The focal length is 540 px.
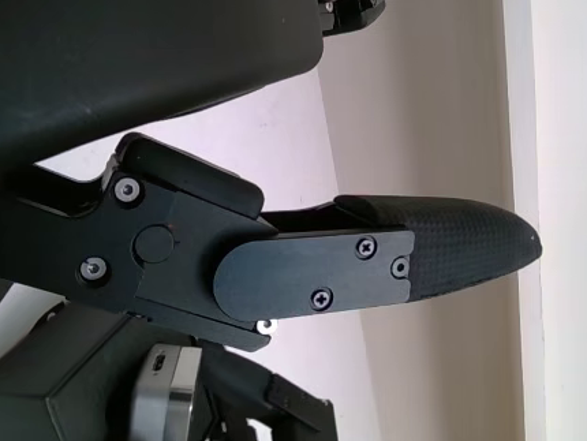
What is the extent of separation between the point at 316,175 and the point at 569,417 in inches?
19.12

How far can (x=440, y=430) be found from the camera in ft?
2.631

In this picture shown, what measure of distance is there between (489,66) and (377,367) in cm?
43.7

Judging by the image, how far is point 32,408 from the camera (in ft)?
0.534

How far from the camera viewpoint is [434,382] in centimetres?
77.0

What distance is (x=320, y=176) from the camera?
598mm

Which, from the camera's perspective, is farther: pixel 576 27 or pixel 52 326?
pixel 576 27

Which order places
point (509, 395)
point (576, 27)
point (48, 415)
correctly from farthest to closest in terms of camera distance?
1. point (509, 395)
2. point (576, 27)
3. point (48, 415)

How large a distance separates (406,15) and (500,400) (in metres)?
0.525

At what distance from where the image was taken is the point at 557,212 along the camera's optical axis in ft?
2.083

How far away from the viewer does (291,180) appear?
0.505 metres

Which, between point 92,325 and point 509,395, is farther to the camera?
point 509,395

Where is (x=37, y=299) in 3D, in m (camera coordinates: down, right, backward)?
(0.030, -0.096, -0.199)

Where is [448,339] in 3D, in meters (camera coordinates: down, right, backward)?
(0.159, 0.208, -0.737)

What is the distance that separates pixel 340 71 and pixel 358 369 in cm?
38.1

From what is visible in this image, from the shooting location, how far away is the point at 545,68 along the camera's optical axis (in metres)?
0.577

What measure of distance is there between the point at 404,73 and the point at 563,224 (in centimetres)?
25.9

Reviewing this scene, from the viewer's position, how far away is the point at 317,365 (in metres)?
0.550

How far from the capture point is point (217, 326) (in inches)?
3.42

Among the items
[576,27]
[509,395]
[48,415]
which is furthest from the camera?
[509,395]

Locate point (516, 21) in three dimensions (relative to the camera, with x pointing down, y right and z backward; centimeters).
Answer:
(-20.7, 23.2, -54.8)

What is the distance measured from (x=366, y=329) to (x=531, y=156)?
1.045ft
